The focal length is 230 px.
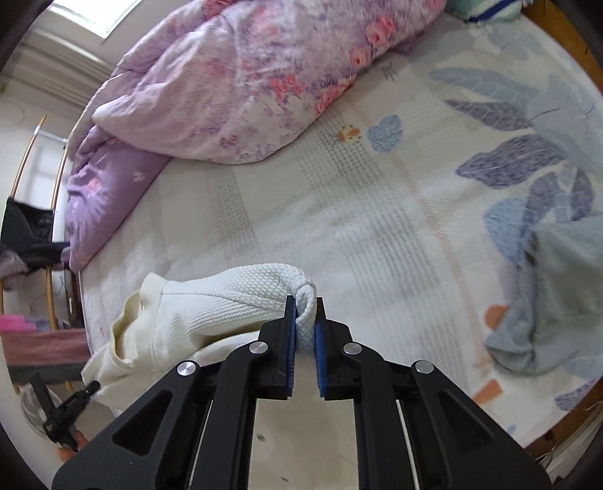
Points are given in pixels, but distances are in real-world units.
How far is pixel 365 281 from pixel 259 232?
0.178m

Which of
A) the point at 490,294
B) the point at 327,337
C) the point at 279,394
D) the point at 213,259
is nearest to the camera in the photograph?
the point at 279,394

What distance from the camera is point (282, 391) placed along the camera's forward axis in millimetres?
64

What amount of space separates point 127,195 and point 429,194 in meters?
0.675

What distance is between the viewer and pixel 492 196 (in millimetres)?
233

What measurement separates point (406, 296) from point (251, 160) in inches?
13.09

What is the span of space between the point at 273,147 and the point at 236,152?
0.237 feet

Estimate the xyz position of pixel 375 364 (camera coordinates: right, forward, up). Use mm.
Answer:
(25, 66, -40)

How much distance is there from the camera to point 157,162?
1.533 ft

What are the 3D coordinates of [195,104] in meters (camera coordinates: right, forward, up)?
(-0.194, 0.352, 0.262)

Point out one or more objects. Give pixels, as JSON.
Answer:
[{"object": "pale blue garment", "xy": [554, 301]}]

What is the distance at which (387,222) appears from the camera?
0.928ft

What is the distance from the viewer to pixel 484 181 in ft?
0.788

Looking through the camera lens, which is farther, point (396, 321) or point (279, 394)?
point (396, 321)

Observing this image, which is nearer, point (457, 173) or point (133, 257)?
point (457, 173)

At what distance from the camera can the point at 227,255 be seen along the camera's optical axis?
372 mm

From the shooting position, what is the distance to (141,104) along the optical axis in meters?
0.347

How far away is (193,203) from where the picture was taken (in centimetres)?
43.7
